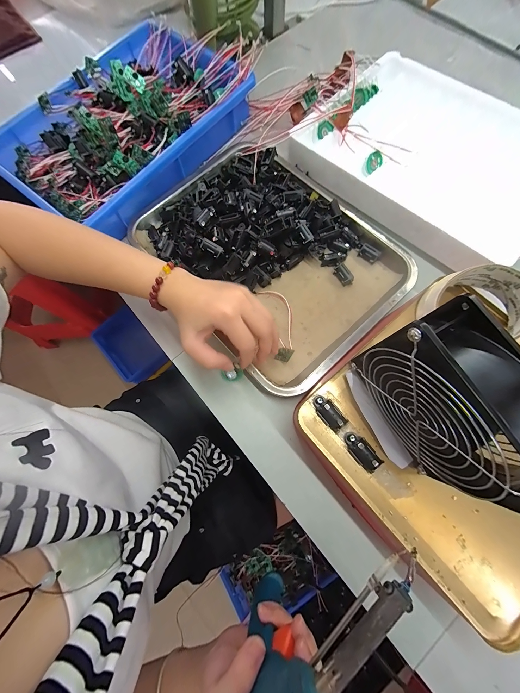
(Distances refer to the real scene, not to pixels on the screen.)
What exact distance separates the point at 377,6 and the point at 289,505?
36.02 inches

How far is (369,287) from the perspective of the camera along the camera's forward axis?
33.9 centimetres

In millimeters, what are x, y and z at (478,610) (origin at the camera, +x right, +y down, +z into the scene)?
(172, 208, 196)

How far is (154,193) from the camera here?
1.209 feet

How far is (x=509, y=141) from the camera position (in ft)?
1.174

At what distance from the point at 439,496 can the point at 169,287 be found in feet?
1.057

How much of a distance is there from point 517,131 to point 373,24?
38.5cm

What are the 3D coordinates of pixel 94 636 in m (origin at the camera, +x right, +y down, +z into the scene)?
(-0.115, 0.201, 0.173)

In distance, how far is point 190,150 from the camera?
366 mm

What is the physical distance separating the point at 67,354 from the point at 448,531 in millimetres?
1388

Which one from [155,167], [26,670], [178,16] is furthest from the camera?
[178,16]

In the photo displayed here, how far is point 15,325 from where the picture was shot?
957mm

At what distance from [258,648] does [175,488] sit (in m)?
0.148

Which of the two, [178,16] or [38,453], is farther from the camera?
[178,16]

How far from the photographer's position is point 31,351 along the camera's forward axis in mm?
1096

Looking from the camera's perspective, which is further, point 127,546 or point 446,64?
point 446,64

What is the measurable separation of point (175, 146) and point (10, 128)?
25.6 centimetres

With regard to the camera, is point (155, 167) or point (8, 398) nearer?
point (8, 398)

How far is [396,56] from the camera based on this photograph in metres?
0.401

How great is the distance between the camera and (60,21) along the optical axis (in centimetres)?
54.7

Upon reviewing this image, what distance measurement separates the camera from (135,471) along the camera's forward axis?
0.308 metres

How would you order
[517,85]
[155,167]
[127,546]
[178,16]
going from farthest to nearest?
[178,16] > [517,85] > [155,167] > [127,546]

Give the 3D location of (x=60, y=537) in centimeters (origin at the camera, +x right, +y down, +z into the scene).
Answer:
(-14.2, 13.6, 17.8)
